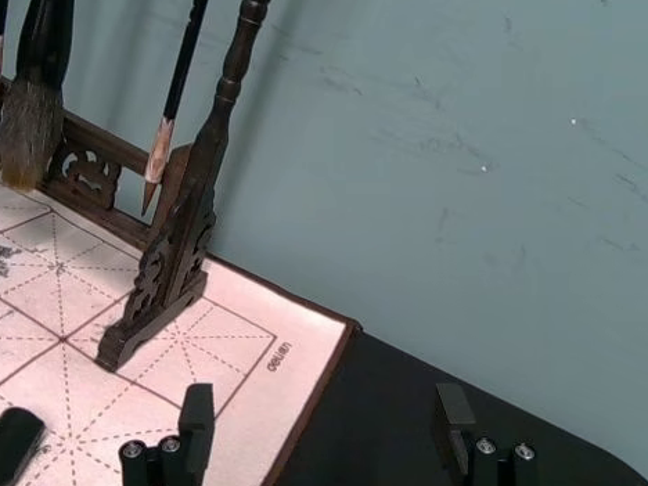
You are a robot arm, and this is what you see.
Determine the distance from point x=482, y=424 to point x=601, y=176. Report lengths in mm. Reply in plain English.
184 millimetres
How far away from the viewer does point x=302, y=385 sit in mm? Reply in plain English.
That's 347 millimetres.
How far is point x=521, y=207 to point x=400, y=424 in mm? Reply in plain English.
Close to 168 millimetres.
